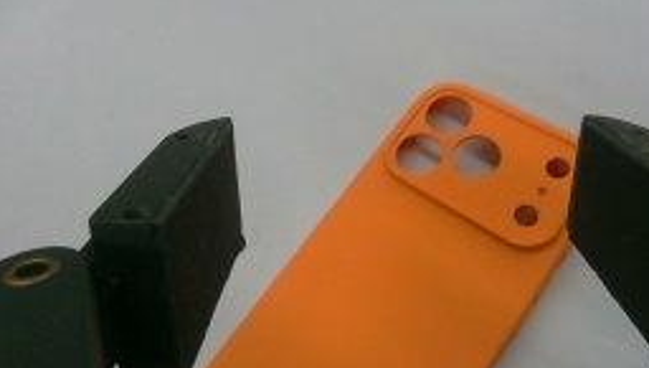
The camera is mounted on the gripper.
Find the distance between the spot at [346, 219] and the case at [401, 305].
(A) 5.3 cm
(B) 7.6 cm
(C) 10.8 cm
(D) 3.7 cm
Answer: D
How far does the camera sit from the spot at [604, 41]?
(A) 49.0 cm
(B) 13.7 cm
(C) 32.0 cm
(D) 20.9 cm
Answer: D
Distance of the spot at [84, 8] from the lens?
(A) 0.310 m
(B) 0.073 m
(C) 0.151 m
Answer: A
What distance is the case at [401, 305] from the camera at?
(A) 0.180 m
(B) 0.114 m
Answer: A
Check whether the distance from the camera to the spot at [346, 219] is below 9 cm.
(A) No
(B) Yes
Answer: A
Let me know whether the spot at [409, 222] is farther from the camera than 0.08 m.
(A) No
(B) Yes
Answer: B
